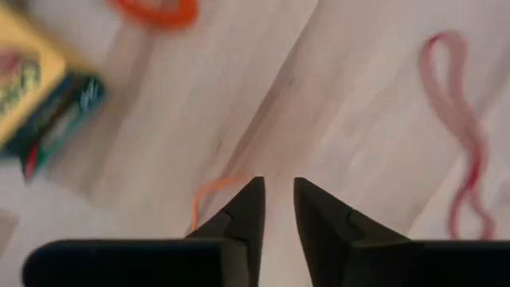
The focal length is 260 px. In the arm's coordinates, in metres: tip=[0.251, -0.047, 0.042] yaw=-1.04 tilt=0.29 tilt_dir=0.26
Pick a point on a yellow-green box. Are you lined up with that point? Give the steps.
Yellow-green box: at (33, 88)
Spot straight below the gripper: (266, 169)
Gap right in the picture ≈ -0.116 m
Gap up in the picture ≈ 0.046 m
Picture right, in the arm's axes = (cos(yaw), sin(yaw)) = (cos(-1.04), sin(-1.04)) = (0.506, -0.862)
Picture up, in the arm's axes = (-sin(yaw), cos(yaw)) = (0.862, 0.506)
Move = gap right · picture right + gap up · picture up = -0.116 · (0.506, -0.862) + 0.046 · (0.862, 0.506) = (-0.019, 0.123) m
Goal = tip + move = (0.251, -0.047) + (-0.019, 0.123) = (0.232, 0.076) m
Length of the move = √((-0.019)² + 0.123²) = 0.124 m
Lined up (within 0.02 m)? 0.124 ≥ 0.02, so no
